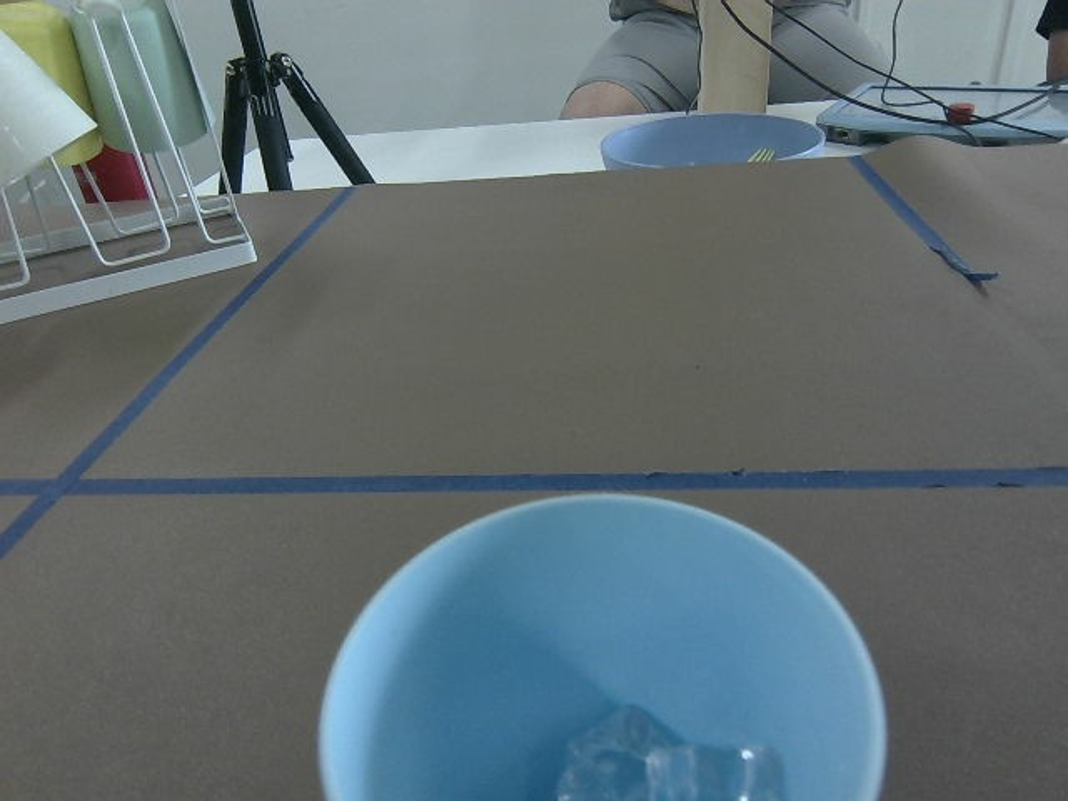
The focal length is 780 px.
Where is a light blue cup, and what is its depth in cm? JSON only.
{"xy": [554, 613], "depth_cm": 14.9}
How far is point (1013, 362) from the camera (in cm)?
33.1
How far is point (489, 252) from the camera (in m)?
0.493
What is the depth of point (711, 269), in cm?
44.0
